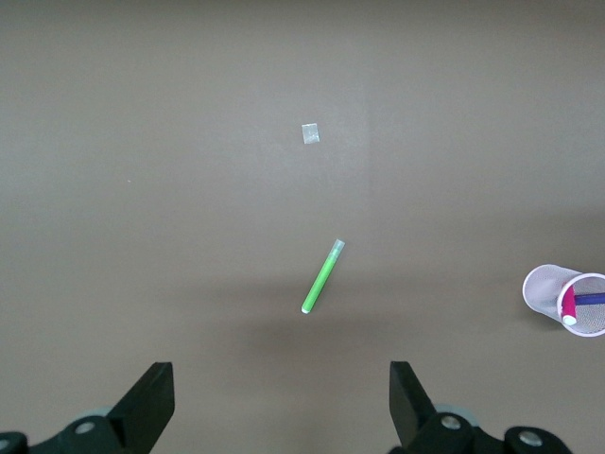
Question: Camera distance of pixel (84, 408) in inches?
Answer: 24.9 inches

Question: At what distance from the camera does pixel (255, 218) appear in inches?
Answer: 23.4 inches

Question: From this vantage point, how far off is pixel (417, 120) in inches?
Answer: 22.6 inches

Question: What's the 3D distance pixel (417, 120) to pixel (84, 408) in inches?
Answer: 29.2 inches

Question: If I'm looking through this camera, how far away is pixel (509, 261) in inches?
Answer: 23.4 inches

Question: Can you measure pixel (515, 137) to pixel (46, 181) in inches?
Answer: 29.9 inches

